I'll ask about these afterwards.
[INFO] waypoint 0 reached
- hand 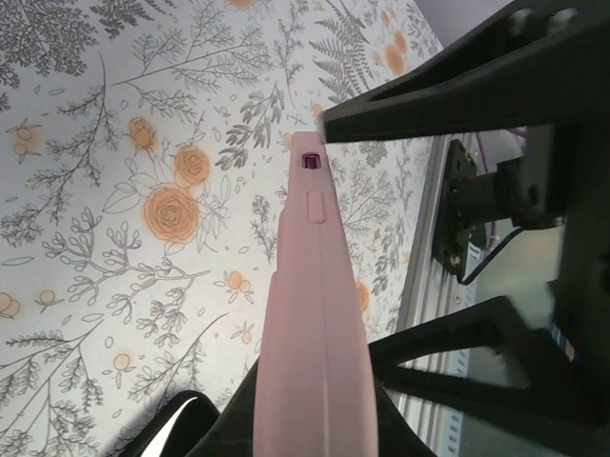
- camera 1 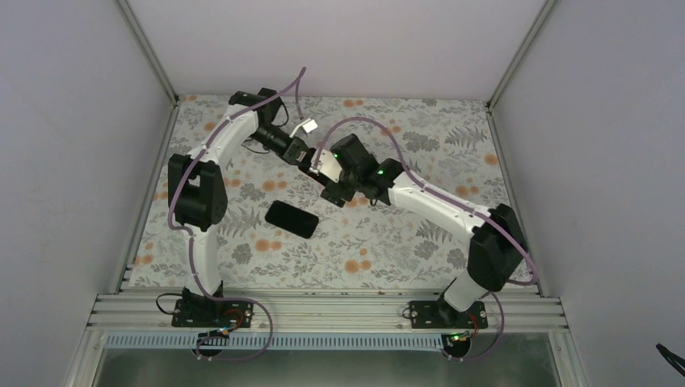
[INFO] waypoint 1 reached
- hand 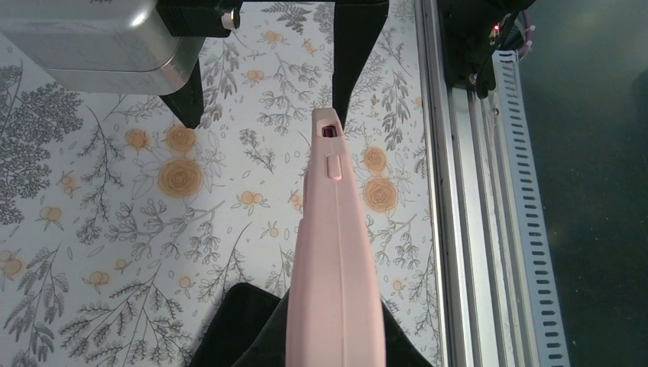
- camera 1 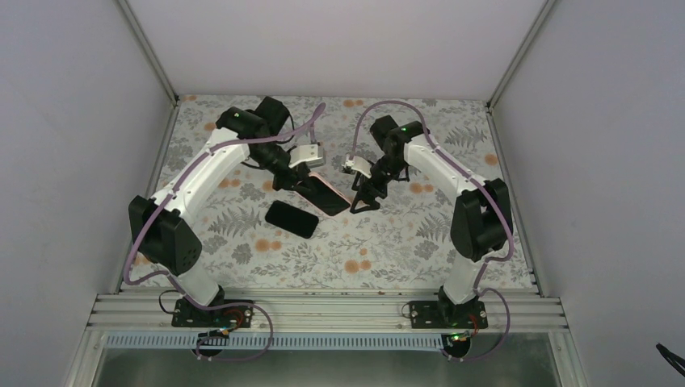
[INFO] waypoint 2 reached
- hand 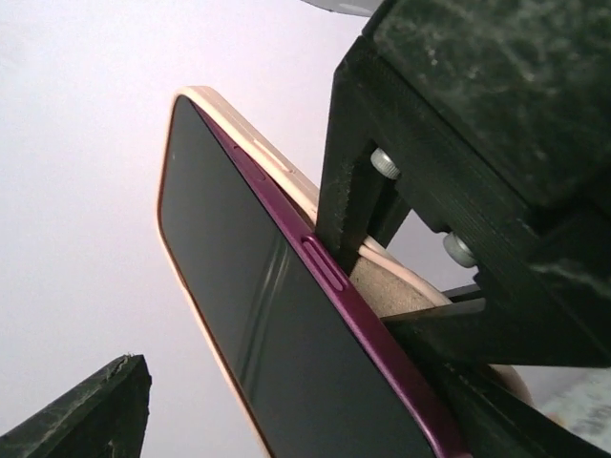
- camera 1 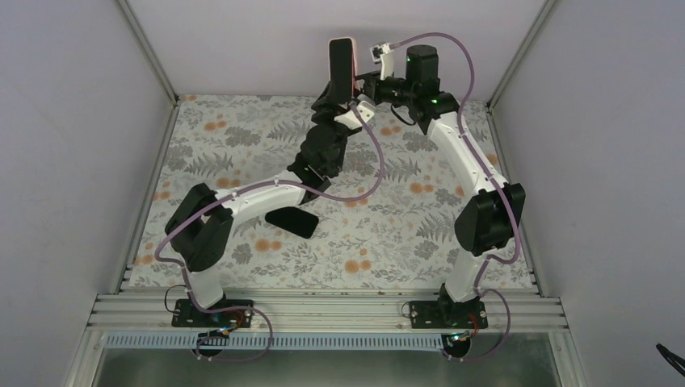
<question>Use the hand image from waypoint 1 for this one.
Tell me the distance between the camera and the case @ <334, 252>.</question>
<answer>Around 6.5 cm.</answer>
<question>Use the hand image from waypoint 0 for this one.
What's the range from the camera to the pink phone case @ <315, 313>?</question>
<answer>6.8 cm, roughly.</answer>
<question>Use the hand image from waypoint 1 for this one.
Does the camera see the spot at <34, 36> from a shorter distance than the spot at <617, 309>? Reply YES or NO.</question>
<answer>YES</answer>
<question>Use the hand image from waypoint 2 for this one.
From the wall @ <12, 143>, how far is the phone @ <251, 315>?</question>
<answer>Looks like 40.5 cm.</answer>
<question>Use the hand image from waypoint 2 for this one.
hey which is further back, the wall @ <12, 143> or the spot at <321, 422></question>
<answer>That's the wall @ <12, 143>.</answer>
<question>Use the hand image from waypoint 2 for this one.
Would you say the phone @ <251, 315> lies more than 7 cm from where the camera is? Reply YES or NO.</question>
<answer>YES</answer>
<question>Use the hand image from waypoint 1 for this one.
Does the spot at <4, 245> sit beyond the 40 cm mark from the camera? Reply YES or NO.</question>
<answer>NO</answer>
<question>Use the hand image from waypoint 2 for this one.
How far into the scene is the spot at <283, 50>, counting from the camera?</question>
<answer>The camera is 40.0 cm from the spot at <283, 50>.</answer>
